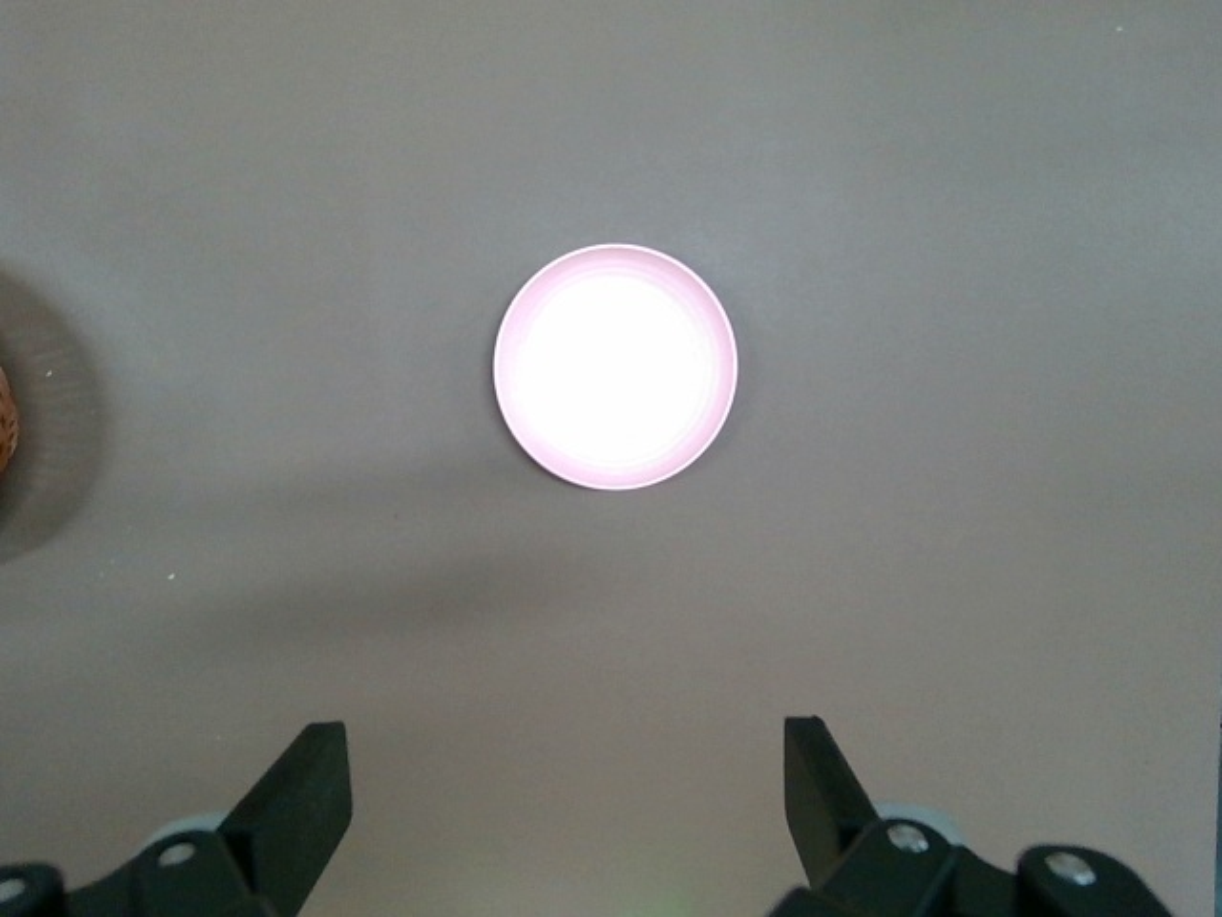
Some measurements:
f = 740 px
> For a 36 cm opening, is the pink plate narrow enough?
yes
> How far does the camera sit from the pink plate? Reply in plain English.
Close to 60.6 cm.
